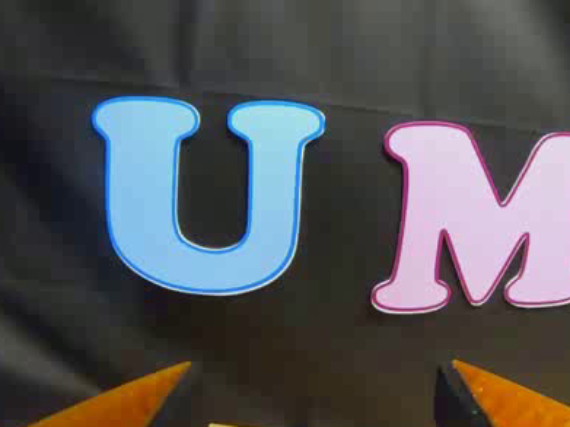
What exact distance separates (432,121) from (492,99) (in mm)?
101

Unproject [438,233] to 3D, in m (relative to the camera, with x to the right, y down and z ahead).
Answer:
(0.217, 0.036, 0.641)

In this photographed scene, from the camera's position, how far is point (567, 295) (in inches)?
25.18

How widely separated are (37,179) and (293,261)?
0.43m

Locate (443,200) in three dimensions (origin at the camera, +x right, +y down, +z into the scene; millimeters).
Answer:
(224, -18, 632)

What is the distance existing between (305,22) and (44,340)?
73.0cm

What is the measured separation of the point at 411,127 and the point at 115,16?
492 mm

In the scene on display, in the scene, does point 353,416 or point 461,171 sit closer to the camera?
point 461,171

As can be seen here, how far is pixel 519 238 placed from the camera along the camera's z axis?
63.4cm

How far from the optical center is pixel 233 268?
26.15 inches

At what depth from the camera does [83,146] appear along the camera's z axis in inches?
25.87

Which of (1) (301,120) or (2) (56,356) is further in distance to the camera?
(2) (56,356)

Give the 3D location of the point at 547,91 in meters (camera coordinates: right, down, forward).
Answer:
(0.390, -0.200, 0.593)

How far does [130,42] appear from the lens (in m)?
0.64

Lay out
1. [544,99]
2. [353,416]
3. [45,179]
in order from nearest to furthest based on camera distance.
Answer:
[544,99] → [45,179] → [353,416]

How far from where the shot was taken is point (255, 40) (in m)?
0.63

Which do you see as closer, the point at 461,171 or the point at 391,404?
the point at 461,171

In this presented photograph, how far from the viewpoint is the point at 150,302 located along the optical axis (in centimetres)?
70.3

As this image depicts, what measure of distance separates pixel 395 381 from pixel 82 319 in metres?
0.53

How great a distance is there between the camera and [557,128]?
0.60m

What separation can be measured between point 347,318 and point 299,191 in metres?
0.23

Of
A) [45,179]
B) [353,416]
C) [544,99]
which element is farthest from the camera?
[353,416]

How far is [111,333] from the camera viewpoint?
72.3 centimetres
